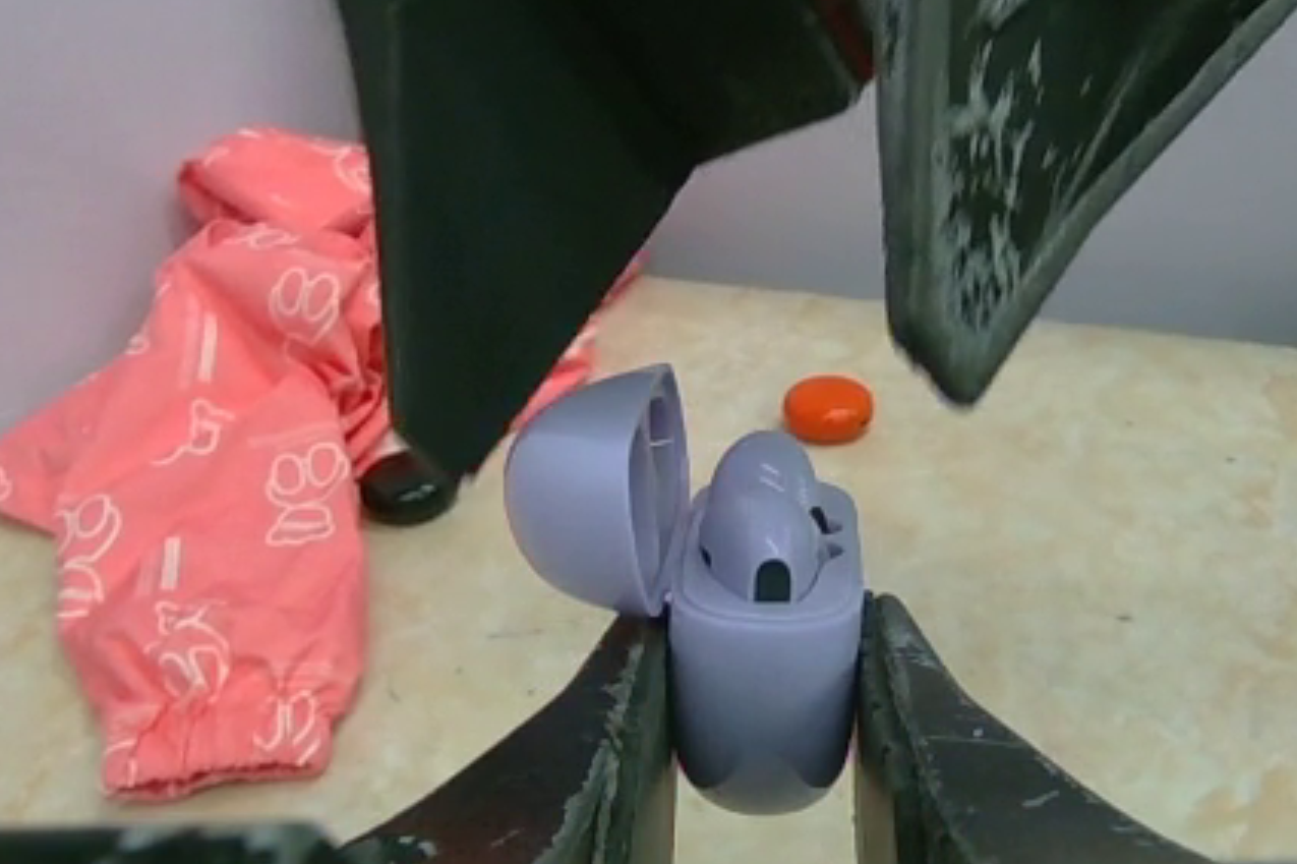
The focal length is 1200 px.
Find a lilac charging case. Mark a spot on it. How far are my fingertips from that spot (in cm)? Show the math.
Where the fingertips would meet: at (770, 626), depth ≈ 14.9 cm
Lilac charging case: at (752, 569), depth ≈ 12.2 cm
Forward = object depth - fingertip depth = 12.2 - 14.9 = -2.7 cm
Right of the fingertips ≈ -0.2 cm
Down from the fingertips ≈ -0.9 cm
Straight-line distance = √(forward² + right² + down²) = √((-2.7)² + (-0.2)² + (-0.9)²) = 2.9 cm
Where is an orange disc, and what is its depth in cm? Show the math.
Pixel: (825, 410)
Opposite edges: (785, 410), (871, 410)
Size in the image = 871 - 785 = 86 px
True size ≈ 4.5 cm
Distance from the camera = focal length · true size / size in the image = 1200 · 4.5 / 86 = 62.8 cm
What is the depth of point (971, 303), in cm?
10.7
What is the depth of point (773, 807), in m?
0.125
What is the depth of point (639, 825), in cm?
9.5
